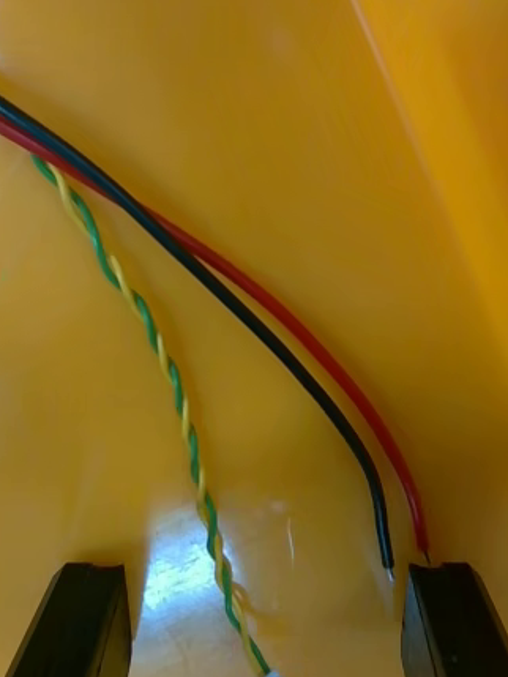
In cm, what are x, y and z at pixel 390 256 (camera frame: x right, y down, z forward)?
(1.9, -1.1, 8.5)

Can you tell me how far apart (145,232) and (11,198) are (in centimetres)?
1.8

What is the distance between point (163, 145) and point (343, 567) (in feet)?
0.24

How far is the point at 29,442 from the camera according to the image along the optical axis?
3.78 inches

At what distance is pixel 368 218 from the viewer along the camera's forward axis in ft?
0.27

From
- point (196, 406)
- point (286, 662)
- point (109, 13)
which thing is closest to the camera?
point (109, 13)

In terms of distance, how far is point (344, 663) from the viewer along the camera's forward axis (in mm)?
115

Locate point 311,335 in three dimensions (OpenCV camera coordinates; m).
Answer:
(0.008, -0.001, 0.090)

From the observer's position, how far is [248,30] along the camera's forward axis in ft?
0.24

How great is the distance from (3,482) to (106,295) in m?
0.04

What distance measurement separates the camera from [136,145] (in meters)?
0.08

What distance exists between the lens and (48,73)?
2.97 inches

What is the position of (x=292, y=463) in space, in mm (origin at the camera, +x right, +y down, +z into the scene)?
(6, 19, 98)

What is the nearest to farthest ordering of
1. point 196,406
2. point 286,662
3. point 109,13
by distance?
point 109,13, point 196,406, point 286,662

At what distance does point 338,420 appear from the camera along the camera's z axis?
3.67 inches

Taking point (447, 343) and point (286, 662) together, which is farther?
point (286, 662)

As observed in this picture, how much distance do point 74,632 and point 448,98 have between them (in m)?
0.09

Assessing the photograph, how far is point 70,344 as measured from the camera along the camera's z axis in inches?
3.54

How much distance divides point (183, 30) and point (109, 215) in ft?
0.08

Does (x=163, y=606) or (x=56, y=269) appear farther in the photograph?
(x=163, y=606)

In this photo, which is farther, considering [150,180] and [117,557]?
[117,557]

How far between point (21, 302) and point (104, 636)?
49 millimetres

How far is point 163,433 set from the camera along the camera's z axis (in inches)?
3.77
